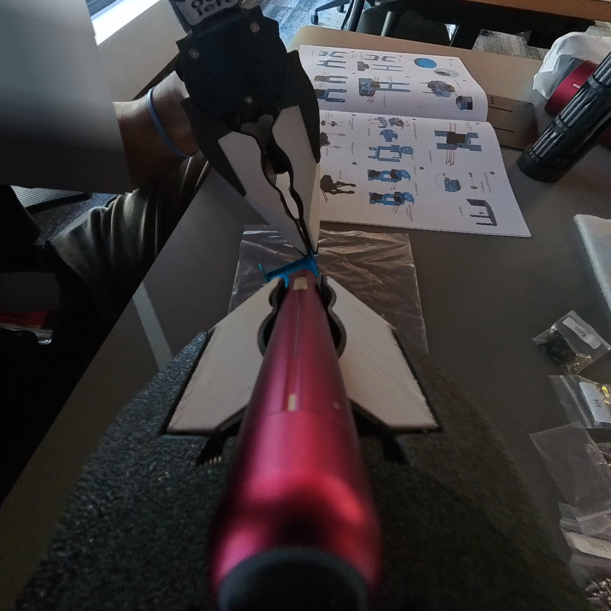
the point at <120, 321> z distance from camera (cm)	22.3
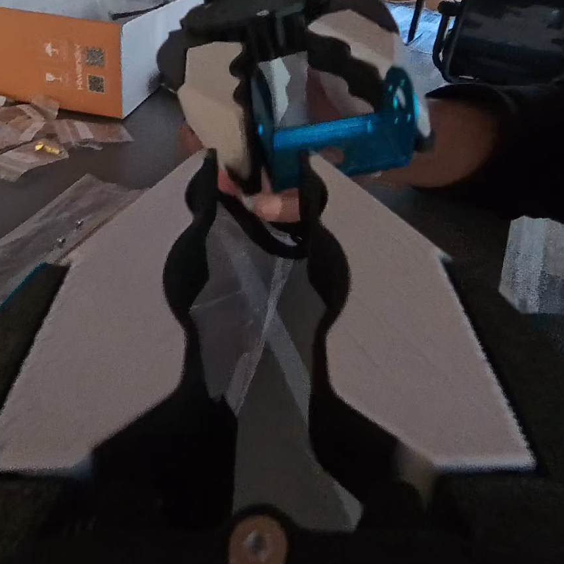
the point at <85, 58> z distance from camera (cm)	43.7
